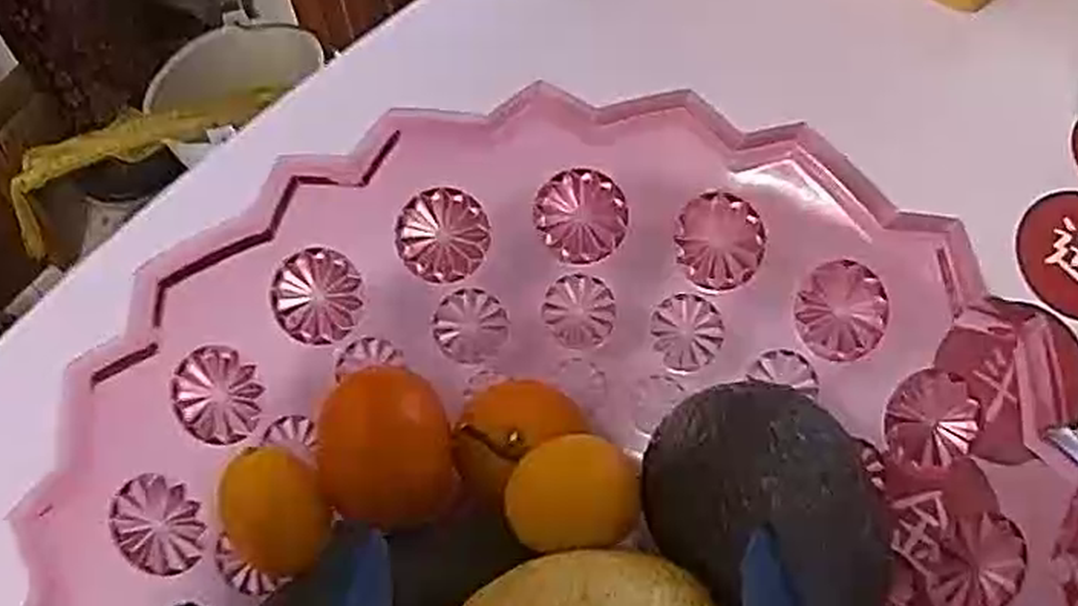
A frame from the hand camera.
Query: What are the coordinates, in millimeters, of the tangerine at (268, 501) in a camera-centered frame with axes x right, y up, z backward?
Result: -78, -53, -235
